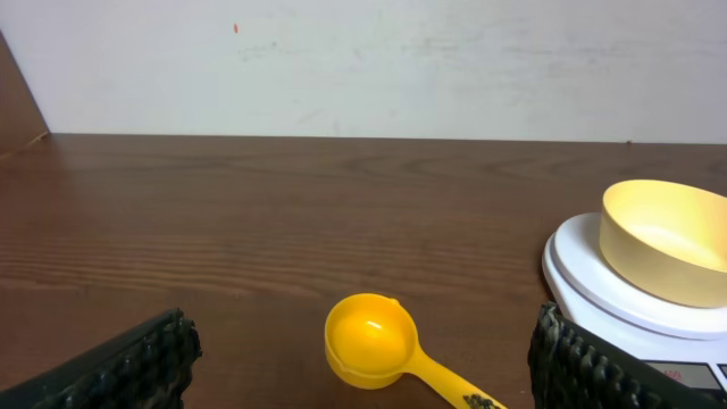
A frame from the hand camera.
**Question:** Quick question: the yellow scoop at (375, 351) or the pale-yellow bowl at (662, 216), which is farther from the gripper's fingertips?
**Answer:** the pale-yellow bowl

**Question:** The scale at (673, 334) doesn't move. Which direction in the frame, up or down, does the pale-yellow bowl at (662, 216) have to travel to reach it?
**Answer:** down

**Question:** To put the yellow scoop at (375, 351) where the scale at (673, 334) is, should it go right or left in the photo?
**Answer:** right

